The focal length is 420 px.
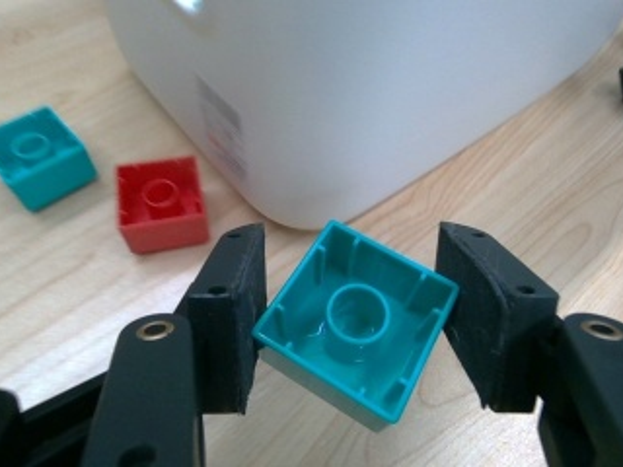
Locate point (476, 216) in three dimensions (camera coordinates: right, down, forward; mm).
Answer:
(78, -8, 201)

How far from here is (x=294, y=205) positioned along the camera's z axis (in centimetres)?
15.7

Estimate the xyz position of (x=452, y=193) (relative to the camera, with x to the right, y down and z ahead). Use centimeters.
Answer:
(6.9, -2.0, 20.7)

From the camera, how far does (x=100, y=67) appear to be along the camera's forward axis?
230mm

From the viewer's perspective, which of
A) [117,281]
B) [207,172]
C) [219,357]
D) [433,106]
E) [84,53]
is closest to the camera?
[219,357]

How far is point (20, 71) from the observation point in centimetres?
22.3

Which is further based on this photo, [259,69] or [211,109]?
[211,109]

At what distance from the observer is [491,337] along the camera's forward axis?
0.075m

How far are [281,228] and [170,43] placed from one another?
8.3 centimetres

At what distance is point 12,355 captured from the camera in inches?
5.82

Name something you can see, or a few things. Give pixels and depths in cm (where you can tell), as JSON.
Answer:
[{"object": "teal brick", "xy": [355, 322]}, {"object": "worktop", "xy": [579, 213], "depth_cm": 20.9}, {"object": "white bin", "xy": [365, 88], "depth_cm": 11.2}]

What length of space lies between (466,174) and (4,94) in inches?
9.38

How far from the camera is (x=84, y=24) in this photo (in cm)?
24.9

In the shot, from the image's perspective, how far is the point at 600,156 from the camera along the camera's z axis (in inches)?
9.12

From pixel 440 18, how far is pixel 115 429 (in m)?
0.114

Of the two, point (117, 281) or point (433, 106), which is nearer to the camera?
point (433, 106)

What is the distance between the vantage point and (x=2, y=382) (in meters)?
0.143

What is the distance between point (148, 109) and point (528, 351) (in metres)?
0.207
